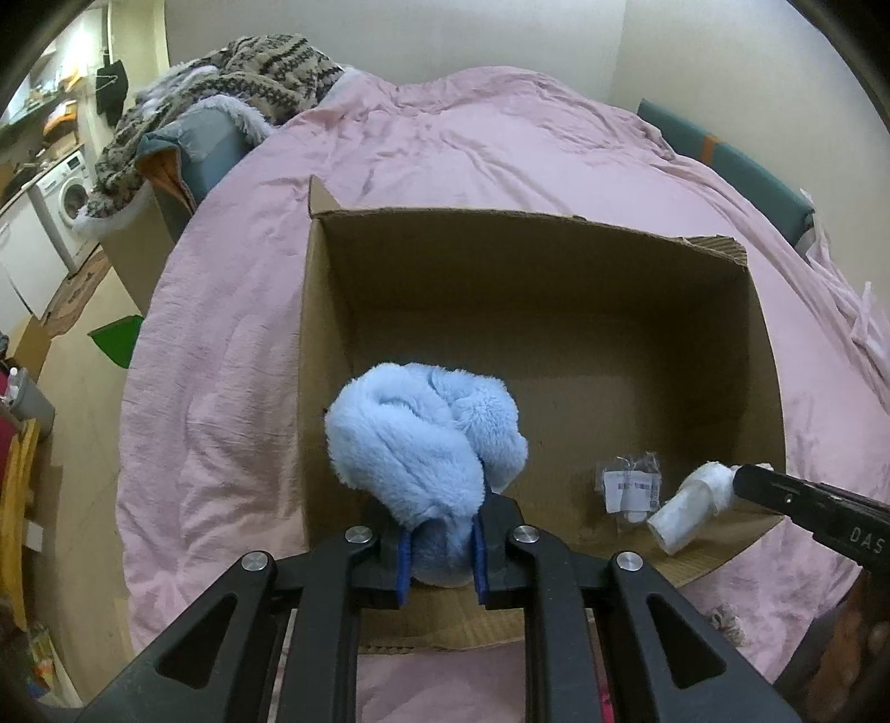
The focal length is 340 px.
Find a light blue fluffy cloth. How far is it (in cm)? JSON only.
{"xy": [418, 435], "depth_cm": 8.3}
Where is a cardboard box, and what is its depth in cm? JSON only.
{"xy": [626, 342], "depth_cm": 24.7}
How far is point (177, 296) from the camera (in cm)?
25.2
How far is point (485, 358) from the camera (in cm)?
23.2
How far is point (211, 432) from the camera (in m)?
0.22
